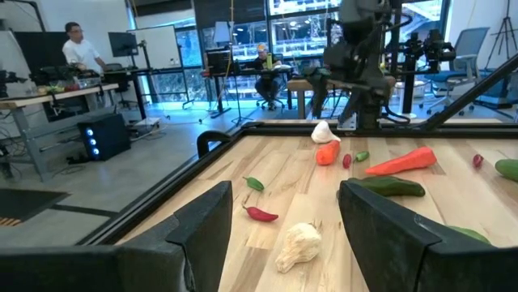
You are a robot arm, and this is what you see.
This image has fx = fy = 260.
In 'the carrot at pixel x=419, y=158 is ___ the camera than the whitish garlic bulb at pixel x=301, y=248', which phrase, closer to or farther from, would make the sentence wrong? closer to
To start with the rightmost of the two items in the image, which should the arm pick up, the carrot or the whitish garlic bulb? the carrot
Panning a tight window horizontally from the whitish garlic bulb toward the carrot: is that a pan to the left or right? right
